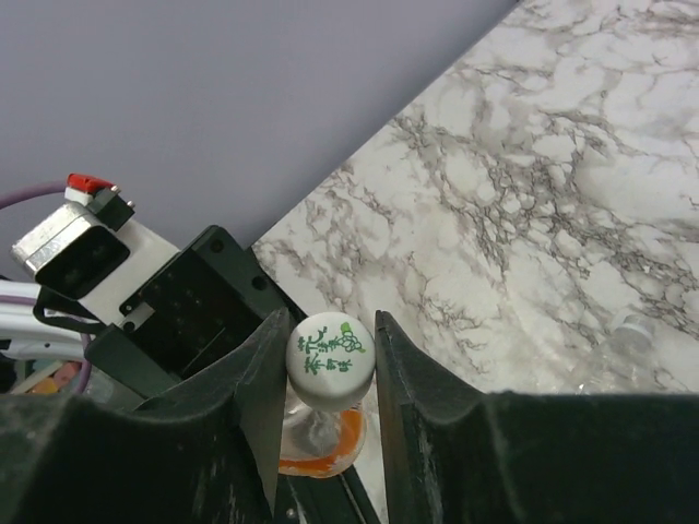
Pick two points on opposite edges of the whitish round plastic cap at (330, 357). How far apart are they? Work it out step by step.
Actual size ~ 3.2 cm
Edge pixels: (330, 312), (330, 411)
Apparent size = 411 - 312 = 99 px
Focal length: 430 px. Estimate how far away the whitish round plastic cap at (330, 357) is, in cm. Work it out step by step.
Depth = focal length * actual size / apparent size = 430 * 3.2 / 99 = 13.9 cm
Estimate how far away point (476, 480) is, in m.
0.038
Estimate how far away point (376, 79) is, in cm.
73.3
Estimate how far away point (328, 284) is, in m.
0.665
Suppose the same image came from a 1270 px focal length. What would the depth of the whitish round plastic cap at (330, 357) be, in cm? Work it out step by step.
Depth = focal length * actual size / apparent size = 1270 * 3.2 / 99 = 41.1 cm
